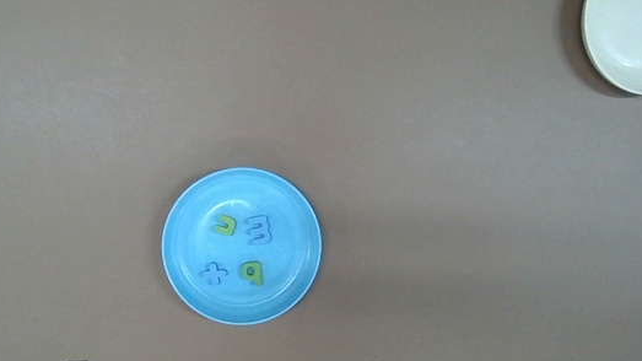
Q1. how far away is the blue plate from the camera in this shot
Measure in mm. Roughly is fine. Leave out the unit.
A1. 615

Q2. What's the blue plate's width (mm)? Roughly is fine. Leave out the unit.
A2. 199

